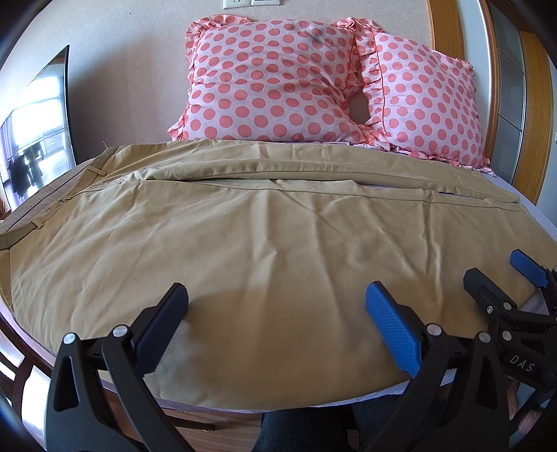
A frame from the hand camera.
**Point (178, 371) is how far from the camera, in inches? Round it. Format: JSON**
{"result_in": 3}

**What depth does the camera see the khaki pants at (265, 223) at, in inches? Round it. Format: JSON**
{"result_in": 7}

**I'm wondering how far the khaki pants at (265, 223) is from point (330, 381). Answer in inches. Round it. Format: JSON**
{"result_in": 5}

